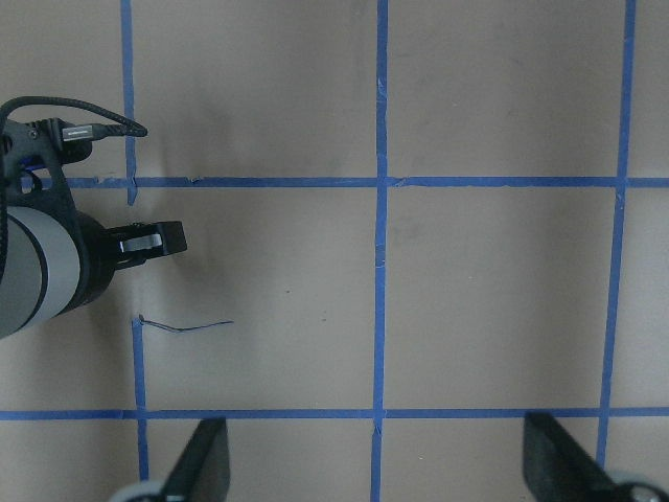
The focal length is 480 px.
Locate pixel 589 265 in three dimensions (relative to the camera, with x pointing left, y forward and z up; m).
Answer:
(-0.253, 0.492, -0.018)

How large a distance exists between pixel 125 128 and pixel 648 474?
630 mm

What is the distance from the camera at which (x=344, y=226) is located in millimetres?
484

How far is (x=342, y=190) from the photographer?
480mm

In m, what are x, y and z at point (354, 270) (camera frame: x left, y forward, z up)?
(-0.014, 0.490, -0.023)

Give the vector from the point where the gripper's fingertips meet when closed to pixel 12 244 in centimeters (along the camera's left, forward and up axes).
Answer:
(20.0, 11.7, 6.2)

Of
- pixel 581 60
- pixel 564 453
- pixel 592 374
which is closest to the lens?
pixel 564 453

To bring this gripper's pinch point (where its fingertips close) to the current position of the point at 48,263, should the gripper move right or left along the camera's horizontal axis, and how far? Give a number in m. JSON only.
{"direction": "left", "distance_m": 0.188}

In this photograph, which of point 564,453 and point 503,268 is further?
point 503,268

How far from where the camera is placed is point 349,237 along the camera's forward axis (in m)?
0.49

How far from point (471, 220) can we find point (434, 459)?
25.7 centimetres

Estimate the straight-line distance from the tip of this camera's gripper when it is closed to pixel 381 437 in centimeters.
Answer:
38.0

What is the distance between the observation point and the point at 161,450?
50.8cm

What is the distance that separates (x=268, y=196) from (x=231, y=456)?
277 millimetres

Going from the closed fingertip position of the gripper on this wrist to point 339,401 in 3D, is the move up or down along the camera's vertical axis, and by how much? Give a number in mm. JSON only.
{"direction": "down", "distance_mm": 100}

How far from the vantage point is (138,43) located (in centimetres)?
46.1

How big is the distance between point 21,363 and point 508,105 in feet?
1.83

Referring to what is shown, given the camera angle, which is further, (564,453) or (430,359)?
(430,359)

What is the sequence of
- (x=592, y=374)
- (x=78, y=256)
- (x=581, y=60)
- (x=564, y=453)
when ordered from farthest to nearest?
(x=592, y=374)
(x=581, y=60)
(x=78, y=256)
(x=564, y=453)

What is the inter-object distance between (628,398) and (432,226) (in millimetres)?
280

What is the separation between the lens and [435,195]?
482 mm

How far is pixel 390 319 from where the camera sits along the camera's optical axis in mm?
496

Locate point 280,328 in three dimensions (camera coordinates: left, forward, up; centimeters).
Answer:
(6.2, 49.5, -8.3)

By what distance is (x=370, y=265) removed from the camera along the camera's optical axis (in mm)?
489

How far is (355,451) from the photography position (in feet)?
1.68

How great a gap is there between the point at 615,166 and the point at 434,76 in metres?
0.20
